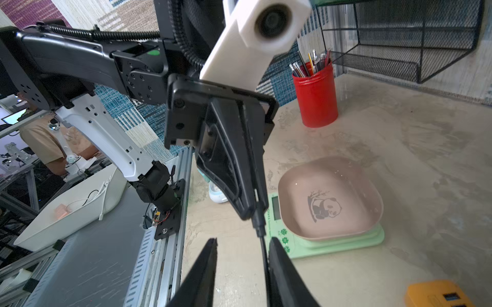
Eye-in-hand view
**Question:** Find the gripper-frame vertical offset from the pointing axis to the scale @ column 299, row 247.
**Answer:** Down 192 mm.

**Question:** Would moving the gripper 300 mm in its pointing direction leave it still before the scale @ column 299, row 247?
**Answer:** No.

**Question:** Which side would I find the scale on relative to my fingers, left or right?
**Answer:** right

